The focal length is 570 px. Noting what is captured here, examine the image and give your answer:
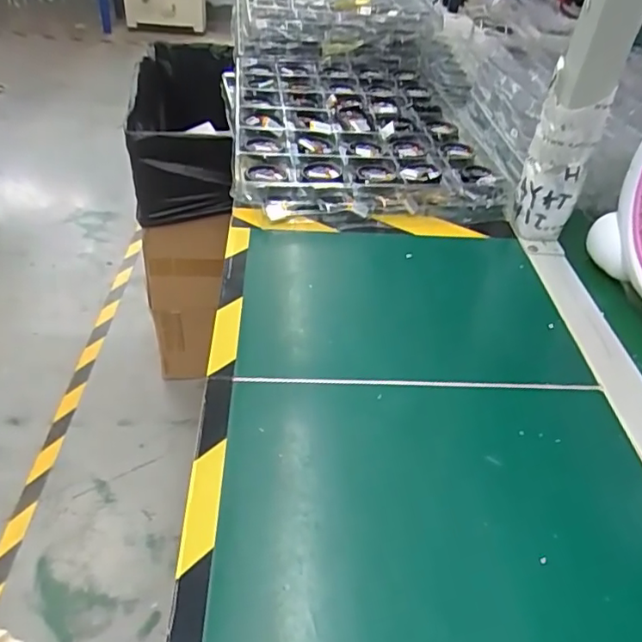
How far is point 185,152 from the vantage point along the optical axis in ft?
3.42

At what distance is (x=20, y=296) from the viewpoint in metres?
1.57

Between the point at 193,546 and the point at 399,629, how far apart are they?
0.12 meters

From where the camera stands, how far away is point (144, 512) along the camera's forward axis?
115.7 centimetres

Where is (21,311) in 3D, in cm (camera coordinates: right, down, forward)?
(-79.8, -2.6, 152.8)

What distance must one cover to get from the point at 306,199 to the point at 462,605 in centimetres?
40.9

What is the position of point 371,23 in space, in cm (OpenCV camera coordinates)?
(8.0, -47.4, 91.6)

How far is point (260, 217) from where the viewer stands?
0.59 metres

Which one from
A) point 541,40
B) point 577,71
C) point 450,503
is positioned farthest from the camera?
point 541,40

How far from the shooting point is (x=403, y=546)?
335mm

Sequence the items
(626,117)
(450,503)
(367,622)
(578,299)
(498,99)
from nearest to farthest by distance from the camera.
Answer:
1. (367,622)
2. (450,503)
3. (578,299)
4. (626,117)
5. (498,99)

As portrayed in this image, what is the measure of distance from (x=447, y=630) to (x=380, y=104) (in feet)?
2.22

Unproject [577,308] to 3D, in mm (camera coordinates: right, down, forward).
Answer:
(241, -12, 540)

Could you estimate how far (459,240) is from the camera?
0.61m

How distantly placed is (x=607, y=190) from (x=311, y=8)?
0.53 metres

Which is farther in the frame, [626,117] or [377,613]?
[626,117]

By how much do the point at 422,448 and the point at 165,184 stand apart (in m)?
0.87

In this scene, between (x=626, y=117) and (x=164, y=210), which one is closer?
(x=626, y=117)

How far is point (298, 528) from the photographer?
0.34m

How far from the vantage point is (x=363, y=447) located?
38.6 centimetres

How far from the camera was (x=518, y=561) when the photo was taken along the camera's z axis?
331 millimetres

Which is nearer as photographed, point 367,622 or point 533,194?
point 367,622

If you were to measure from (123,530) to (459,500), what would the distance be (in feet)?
3.07
